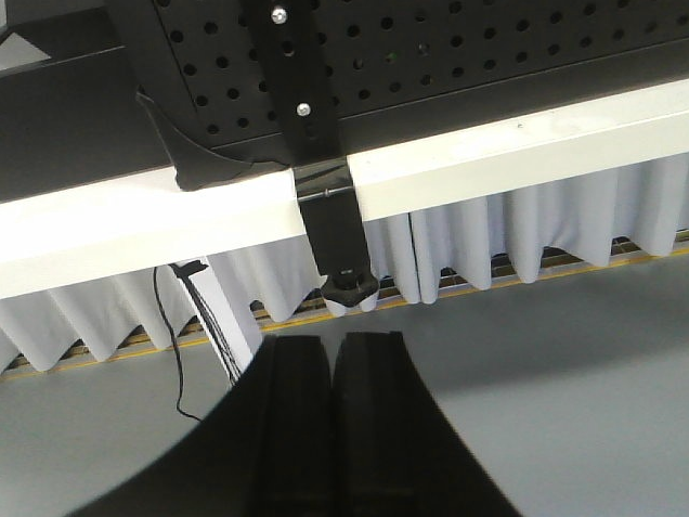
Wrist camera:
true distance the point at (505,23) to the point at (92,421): 132.9 cm
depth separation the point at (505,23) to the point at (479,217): 95.1 cm
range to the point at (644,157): 28.1 cm
